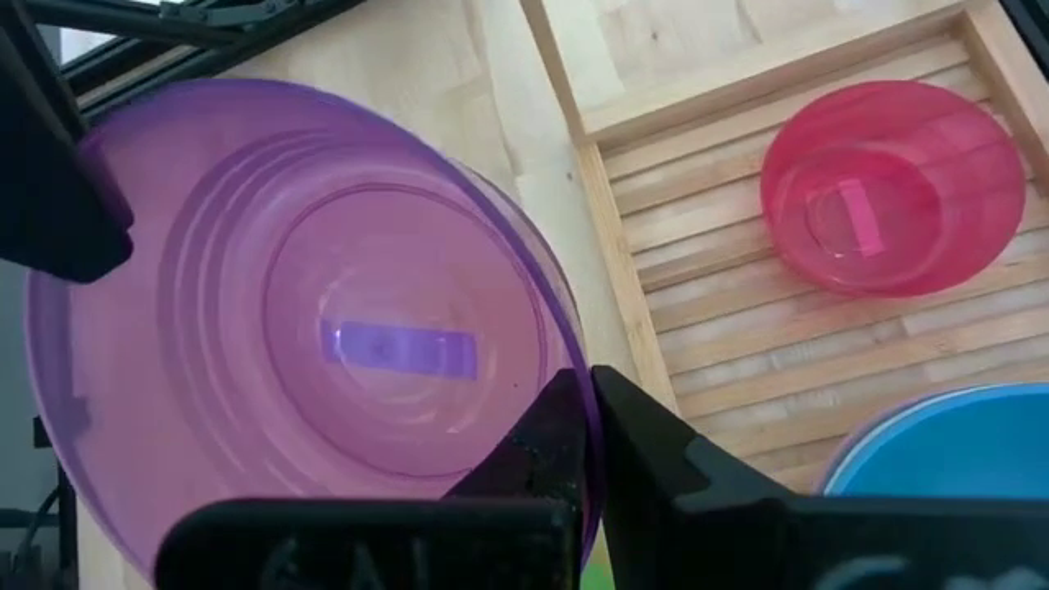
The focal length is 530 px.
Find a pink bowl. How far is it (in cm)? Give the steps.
Position in the image: (889, 184)
Endpoints: (893, 81), (893, 297)
Apparent size = 297 - 81 = 216 px
Real size ≈ 11.6 cm
Depth = focal length × real size / apparent size = 530 × 11.6 / 216 = 28.5 cm
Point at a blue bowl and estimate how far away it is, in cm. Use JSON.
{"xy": [951, 446], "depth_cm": 19.2}
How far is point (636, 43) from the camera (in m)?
0.376
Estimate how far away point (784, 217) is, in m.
0.319
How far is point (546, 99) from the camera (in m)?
0.386
